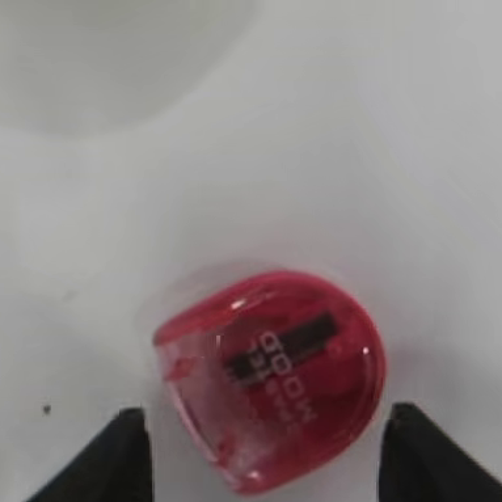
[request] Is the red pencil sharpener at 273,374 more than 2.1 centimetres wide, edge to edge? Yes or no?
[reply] yes
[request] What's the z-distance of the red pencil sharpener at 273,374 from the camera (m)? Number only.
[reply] 0.117
